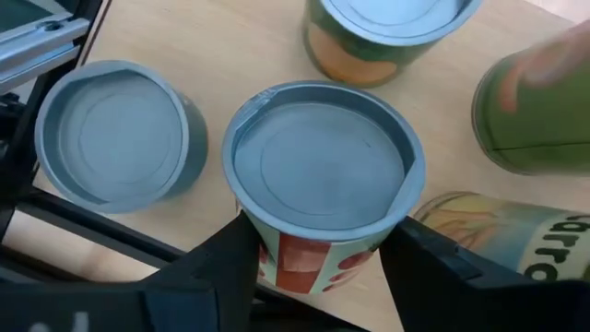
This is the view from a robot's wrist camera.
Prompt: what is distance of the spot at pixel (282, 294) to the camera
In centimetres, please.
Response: 15.5

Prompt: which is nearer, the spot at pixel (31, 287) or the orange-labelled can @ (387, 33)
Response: spot at pixel (31, 287)

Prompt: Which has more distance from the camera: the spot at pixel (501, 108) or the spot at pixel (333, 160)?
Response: spot at pixel (501, 108)

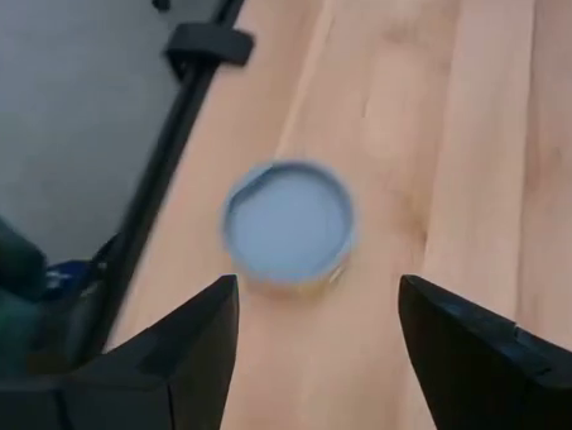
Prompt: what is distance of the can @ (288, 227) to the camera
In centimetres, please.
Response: 21.7

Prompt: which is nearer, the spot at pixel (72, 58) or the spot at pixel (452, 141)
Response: spot at pixel (452, 141)

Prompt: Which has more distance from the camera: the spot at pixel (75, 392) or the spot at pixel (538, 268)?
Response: spot at pixel (538, 268)

